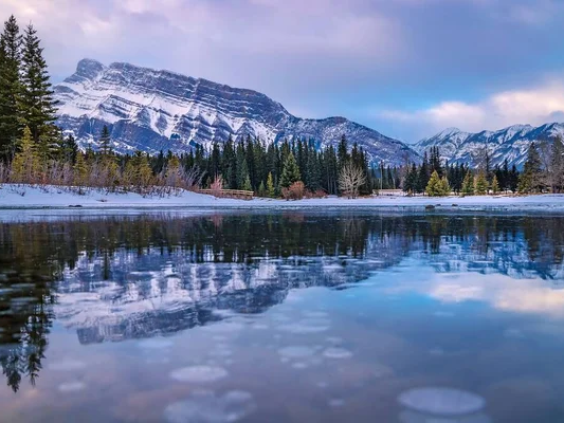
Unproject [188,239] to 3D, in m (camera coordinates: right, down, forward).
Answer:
(-2.56, 0.77, 13.33)

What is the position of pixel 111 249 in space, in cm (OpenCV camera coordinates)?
(-382, 84, 1083)

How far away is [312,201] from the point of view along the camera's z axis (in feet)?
201

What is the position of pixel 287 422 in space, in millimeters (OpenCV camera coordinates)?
(31, 1243, 2869)

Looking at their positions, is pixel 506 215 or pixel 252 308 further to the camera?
pixel 506 215

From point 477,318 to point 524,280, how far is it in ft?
8.47

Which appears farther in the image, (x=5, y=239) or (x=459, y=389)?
(x=5, y=239)

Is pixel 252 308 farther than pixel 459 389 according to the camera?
Yes

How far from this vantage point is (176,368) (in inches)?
146

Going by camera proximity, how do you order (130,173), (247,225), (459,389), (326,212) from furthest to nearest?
(130,173), (326,212), (247,225), (459,389)

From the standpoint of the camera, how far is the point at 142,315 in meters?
5.25

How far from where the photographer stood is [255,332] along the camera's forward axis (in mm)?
4663

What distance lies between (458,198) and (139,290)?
68.3 metres

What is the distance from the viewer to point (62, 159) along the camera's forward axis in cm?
5174

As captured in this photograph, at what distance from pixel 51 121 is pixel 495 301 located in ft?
164

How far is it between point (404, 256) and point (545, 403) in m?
7.03

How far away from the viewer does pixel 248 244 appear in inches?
477

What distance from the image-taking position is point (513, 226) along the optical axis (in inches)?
699

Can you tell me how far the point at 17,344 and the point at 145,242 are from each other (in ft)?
26.7

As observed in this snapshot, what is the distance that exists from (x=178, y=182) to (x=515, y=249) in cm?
4618

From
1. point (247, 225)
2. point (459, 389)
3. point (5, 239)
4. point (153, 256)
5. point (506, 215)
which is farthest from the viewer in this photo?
point (506, 215)

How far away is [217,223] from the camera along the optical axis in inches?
793

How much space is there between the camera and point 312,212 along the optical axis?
109 feet
